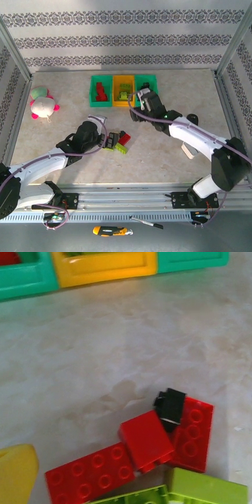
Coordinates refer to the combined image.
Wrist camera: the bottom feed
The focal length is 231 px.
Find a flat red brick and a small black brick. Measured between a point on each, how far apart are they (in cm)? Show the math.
Flat red brick: at (87, 477), depth ≈ 17.4 cm
Small black brick: at (171, 405), depth ≈ 20.7 cm
Difference in the image plane ≈ 8.4 cm
Depth difference = 20.7 - 17.4 = 3.3 cm
Straight-line distance = √(difference in the image plane² + depth difference²) = √(8.4² + 3.3²) = 9.0 cm
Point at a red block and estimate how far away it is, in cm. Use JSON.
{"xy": [145, 440], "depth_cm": 18.7}
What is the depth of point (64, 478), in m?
0.17
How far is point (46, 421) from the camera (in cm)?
20.7
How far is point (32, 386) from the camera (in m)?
0.22
